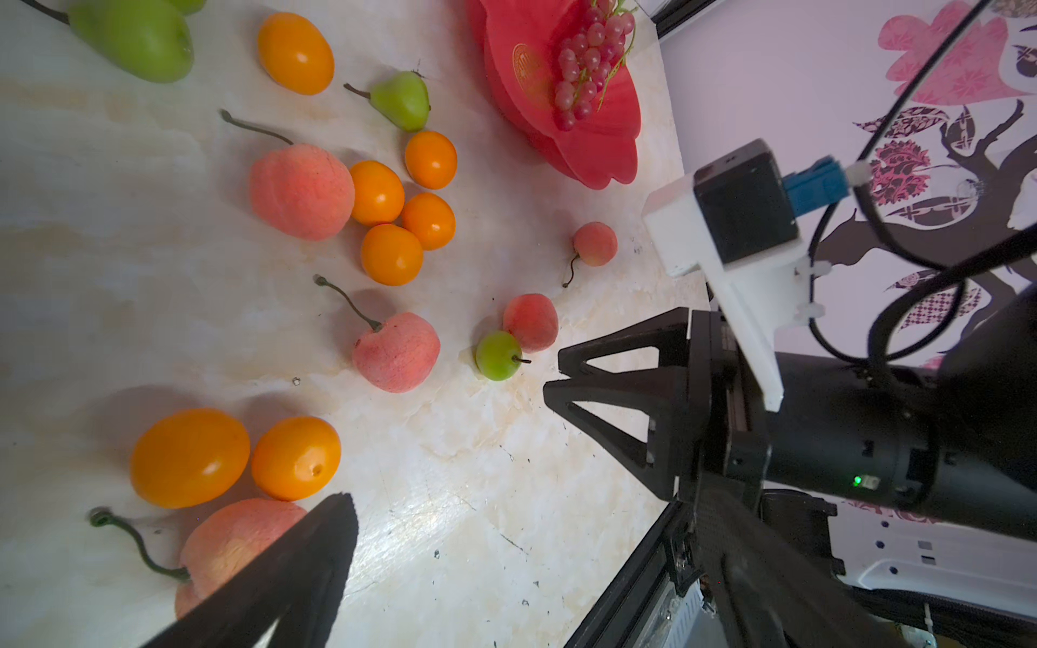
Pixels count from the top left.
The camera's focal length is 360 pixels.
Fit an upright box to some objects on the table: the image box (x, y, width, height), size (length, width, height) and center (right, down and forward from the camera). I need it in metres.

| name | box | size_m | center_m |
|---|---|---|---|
| pink peach | [250, 144, 105, 97] | [0.037, 0.033, 0.040] | [-0.104, -0.053, 0.167] |
| orange fruit | [258, 12, 76, 83] | [0.029, 0.028, 0.028] | [-0.114, -0.123, 0.179] |
| orange fruit | [361, 224, 62, 62] | [0.028, 0.028, 0.030] | [-0.075, -0.034, 0.201] |
| green pear | [345, 71, 85, 61] | [0.034, 0.028, 0.027] | [-0.078, -0.125, 0.217] |

